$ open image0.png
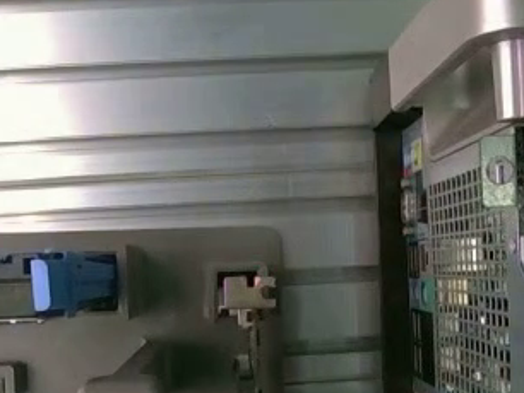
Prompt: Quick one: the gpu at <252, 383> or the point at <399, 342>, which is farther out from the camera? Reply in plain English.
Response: Of the pair the point at <399, 342> and the gpu at <252, 383>, the one farther out is the point at <399, 342>.

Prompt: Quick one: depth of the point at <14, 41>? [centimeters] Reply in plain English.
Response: Seen from the camera, the point at <14, 41> lies at a depth of 38.3 centimetres.

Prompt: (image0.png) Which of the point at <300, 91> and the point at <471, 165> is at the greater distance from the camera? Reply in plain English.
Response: Of the point at <300, 91> and the point at <471, 165>, the more remote from the camera is the point at <300, 91>.

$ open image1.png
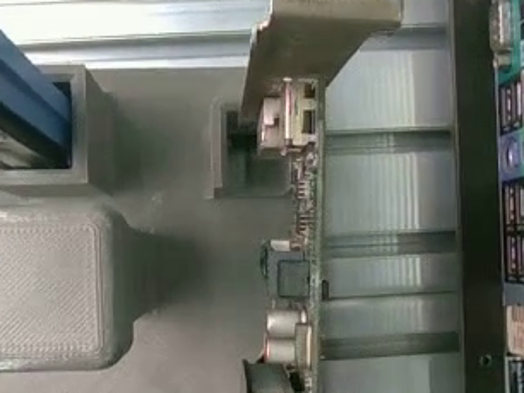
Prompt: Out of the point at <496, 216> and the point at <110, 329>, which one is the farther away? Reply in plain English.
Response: Looking at the point at <496, 216> and the point at <110, 329>, the one further back is the point at <496, 216>.

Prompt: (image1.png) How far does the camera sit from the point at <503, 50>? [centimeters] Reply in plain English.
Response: The point at <503, 50> has a depth from the camera of 24.7 centimetres.

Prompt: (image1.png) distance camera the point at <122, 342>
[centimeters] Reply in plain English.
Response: The point at <122, 342> appears at a camera distance of 12.0 centimetres.

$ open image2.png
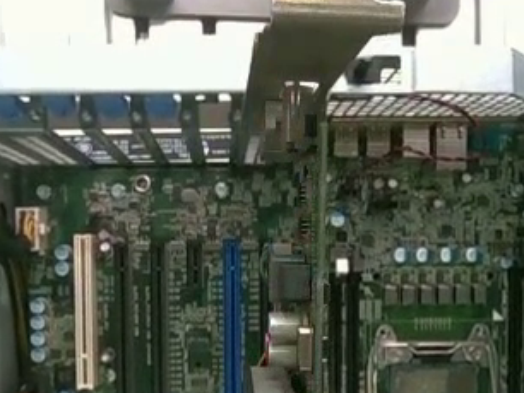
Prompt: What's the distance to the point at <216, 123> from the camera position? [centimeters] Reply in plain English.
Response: From where the picture was taken, the point at <216, 123> is about 28.6 centimetres away.

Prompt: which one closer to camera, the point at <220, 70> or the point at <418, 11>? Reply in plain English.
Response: Comparing the point at <220, 70> and the point at <418, 11>, the smaller distance from the camera belongs to the point at <220, 70>.

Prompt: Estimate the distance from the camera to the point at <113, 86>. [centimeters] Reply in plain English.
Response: The point at <113, 86> lies at roughly 23.7 centimetres from the camera.

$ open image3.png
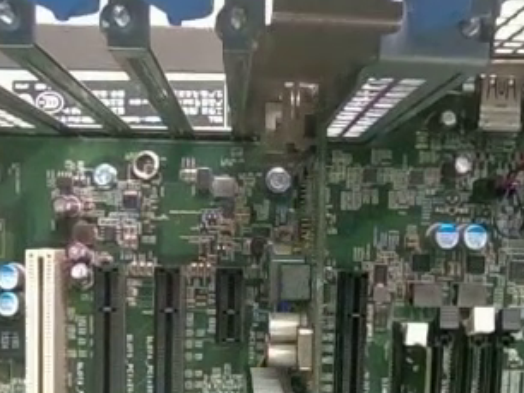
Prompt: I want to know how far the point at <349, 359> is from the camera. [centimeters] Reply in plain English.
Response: From where the picture was taken, the point at <349, 359> is about 22.5 centimetres away.

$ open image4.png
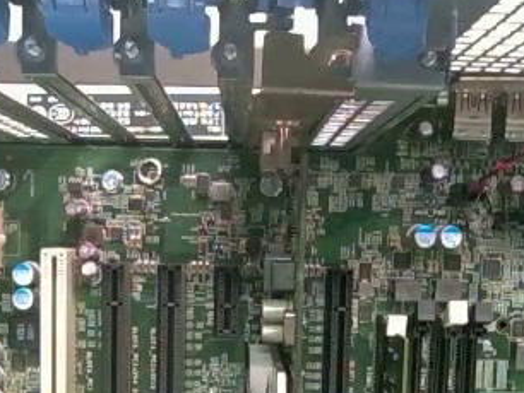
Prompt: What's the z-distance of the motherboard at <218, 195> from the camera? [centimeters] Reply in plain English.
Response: Looking through the camera, the motherboard at <218, 195> is about 24.9 centimetres away.

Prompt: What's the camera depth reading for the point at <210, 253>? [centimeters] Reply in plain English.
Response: Looking through the camera, the point at <210, 253> is about 25.0 centimetres away.

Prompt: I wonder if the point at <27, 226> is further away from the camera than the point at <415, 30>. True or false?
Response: true

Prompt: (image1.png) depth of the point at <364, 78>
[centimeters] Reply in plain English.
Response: The estimated depth of the point at <364, 78> from the camera is 27.1 centimetres.

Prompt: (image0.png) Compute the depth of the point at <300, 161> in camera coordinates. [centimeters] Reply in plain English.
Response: The distance between the lens and the point at <300, 161> is 38.4 centimetres.

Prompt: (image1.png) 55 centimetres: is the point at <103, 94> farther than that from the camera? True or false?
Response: false

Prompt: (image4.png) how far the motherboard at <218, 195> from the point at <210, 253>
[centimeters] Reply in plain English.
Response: The estimated distance from the point at <210, 253> to the motherboard at <218, 195> is 2.2 centimetres.

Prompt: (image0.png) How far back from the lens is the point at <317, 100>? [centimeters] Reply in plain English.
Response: The point at <317, 100> lies at roughly 38.7 centimetres from the camera.

